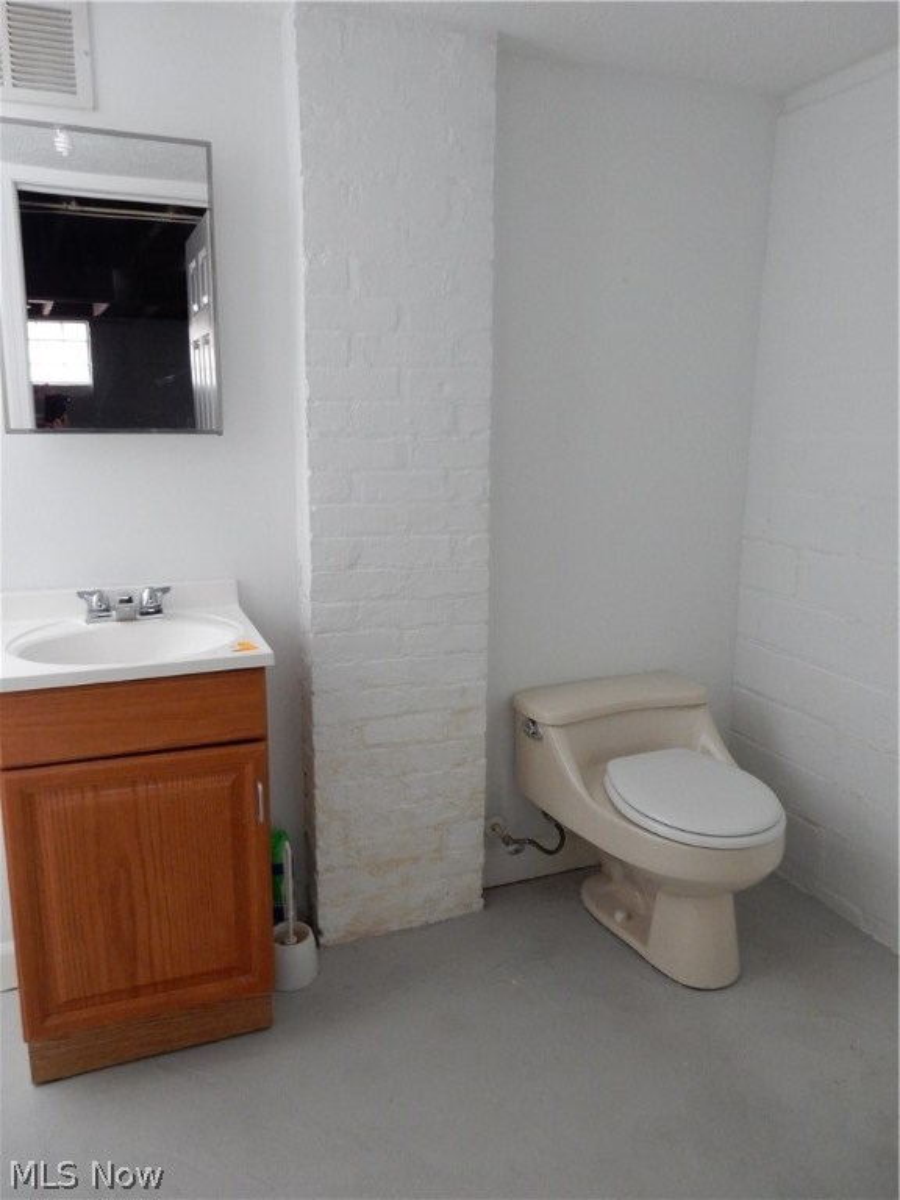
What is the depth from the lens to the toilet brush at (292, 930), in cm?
191.5
